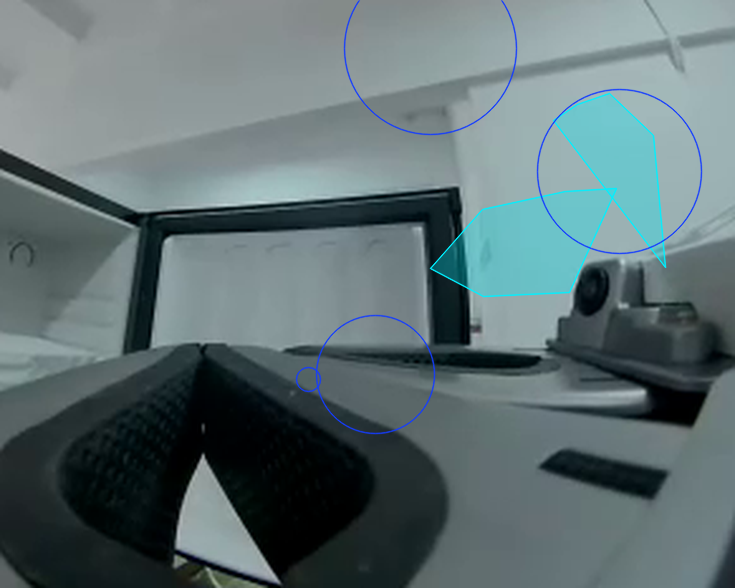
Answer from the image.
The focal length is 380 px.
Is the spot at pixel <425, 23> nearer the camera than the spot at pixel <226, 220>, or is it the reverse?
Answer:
the spot at pixel <226, 220>
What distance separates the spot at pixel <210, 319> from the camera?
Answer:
51 centimetres
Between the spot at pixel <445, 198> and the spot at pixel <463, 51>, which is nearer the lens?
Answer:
the spot at pixel <445, 198>
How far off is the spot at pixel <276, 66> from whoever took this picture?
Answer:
226 centimetres
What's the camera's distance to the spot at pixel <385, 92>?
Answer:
213 centimetres
